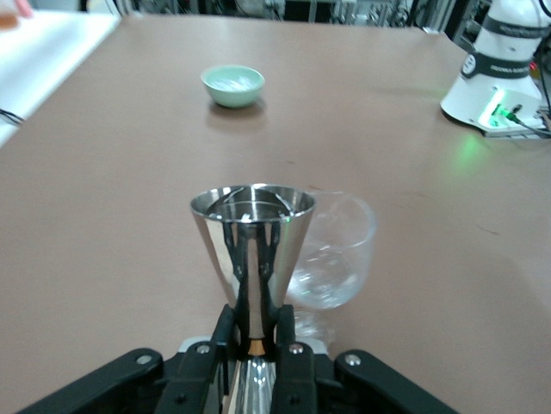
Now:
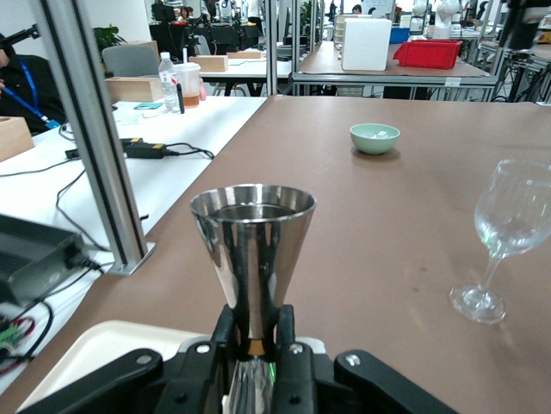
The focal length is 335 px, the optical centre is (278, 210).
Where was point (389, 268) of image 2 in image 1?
[215, 293]
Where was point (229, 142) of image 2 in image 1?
[49, 97]
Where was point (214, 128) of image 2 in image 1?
[34, 71]
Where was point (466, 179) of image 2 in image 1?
[332, 142]
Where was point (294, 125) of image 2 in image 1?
[147, 64]
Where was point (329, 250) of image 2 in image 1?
[145, 273]
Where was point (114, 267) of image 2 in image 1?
out of view
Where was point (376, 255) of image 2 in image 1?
[204, 273]
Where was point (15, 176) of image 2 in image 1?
out of view
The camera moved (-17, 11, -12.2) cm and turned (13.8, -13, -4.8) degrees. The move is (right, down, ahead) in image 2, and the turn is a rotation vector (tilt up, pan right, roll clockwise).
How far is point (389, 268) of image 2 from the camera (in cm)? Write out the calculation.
In image 1: (215, 293)
Lens distortion: small
Corrected for the turn = (215, 293) rotated by (-13.8, 13, 4.8) degrees = (279, 381)
Shift in y = 381 − 268 = 113 px
Pixels from centre = 381 − 210 = 171 px
Depth = (focal length × move down − pixels from centre × move ahead) ÷ shift = (335 × 11 − 171 × (-12.2)) ÷ 113 = (3685 − (-2086.2)) ÷ 113 = 5771.2 ÷ 113 = 51.1 cm
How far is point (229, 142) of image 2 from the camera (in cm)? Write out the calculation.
In image 1: (49, 97)
Lens distortion: small
Corrected for the turn = (49, 97) rotated by (-13.8, 13, 4.8) degrees = (160, 176)
Shift in x = 160 − 229 = -69 px
Pixels from centre = 160 − 278 = -118 px
Depth = (focal length × move right − pixels from centre × move ahead) ÷ shift = (335 × (-17) − (-118) × (-12.2)) ÷ (-69) = (-5695 − 1439.6) ÷ (-69) = -7134.6 ÷ (-69) = 103.4 cm
